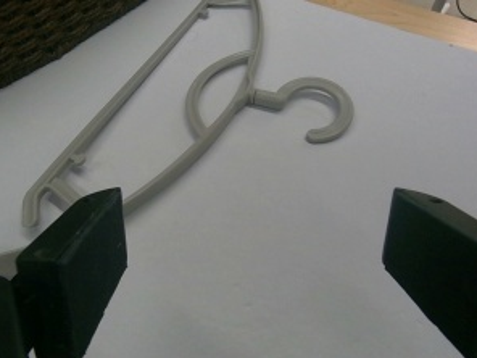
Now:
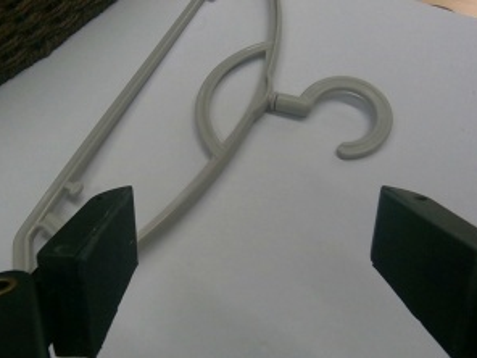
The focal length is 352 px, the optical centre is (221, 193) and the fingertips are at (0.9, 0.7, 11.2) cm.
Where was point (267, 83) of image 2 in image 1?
[248, 82]
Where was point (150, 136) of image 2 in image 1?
[146, 122]
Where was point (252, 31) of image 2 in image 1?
[237, 42]
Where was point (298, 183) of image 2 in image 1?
[272, 161]
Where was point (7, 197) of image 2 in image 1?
[19, 166]
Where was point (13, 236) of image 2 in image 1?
[23, 196]
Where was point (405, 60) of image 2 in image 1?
[366, 67]
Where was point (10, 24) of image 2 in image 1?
[30, 28]
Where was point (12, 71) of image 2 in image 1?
[27, 69]
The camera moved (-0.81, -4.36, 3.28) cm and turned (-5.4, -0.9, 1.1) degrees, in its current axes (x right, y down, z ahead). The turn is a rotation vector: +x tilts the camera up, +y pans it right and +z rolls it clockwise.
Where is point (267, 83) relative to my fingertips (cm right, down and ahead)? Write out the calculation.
In image 1: (248, 82)
Lens distortion: small
With the camera's turn undone = (248, 82) rotated by (5.4, 0.9, -1.1) degrees = (252, 44)
Disparity in y = 44 - 83 = -39 px
Pixels from centre = 44 - 193 = -149 px
Depth = (focal length * move down - pixels from centre * move ahead) / disparity = (352 * (-4.36) - (-149) * 3.28) / (-39) = (-1534.72 - (-488.72)) / (-39) = -1046 / (-39) = 26.8 cm
Right of the camera = (x - centre x) * depth / focal length = (267 - 221) * 26.8 / 352 = 3.5 cm
Down from the camera = (y - centre y) * depth / focal length = (83 - 193) * 26.8 / 352 = -8.4 cm
Offset = (right, down, depth) - fingertips = (3.5, -8.4, 26.8) - (0.9, 0.7, 11.2) = (2.6, -9.1, 15.6) cm
Would the fingertips close on that exact spot? no
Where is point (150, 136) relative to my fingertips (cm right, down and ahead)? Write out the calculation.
In image 1: (146, 122)
Lens distortion: small
With the camera's turn undone = (146, 122) rotated by (5.4, 0.9, -1.1) degrees = (148, 88)
Disparity in y = 88 - 136 = -48 px
Pixels from centre = 88 - 193 = -105 px
Depth = (focal length * move down - pixels from centre * move ahead) / disparity = (352 * (-4.36) - (-105) * 3.28) / (-48) = (-1534.72 - (-344.4)) / (-48) = -1190.32 / (-48) = 24.8 cm
Right of the camera = (x - centre x) * depth / focal length = (150 - 221) * 24.8 / 352 = -5.0 cm
Down from the camera = (y - centre y) * depth / focal length = (136 - 193) * 24.8 / 352 = -4.0 cm
Offset = (right, down, depth) - fingertips = (-5.0, -4.0, 24.8) - (0.9, 0.7, 11.2) = (-5.9, -4.7, 13.6) cm
Would the fingertips close on that exact spot? no
